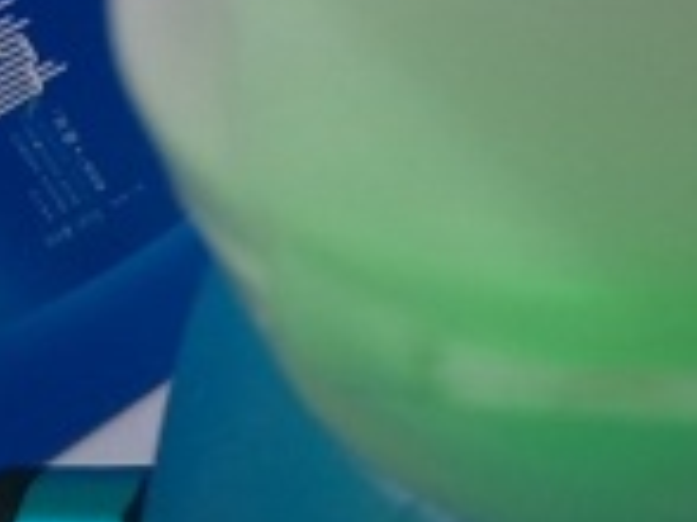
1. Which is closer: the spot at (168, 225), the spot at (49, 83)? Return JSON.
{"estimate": "spot at (49, 83)"}
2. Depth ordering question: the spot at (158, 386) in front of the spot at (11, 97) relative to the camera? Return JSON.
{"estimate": false}
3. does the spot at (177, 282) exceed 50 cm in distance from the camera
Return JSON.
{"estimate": false}
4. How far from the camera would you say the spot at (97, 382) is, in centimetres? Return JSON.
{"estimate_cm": 25}
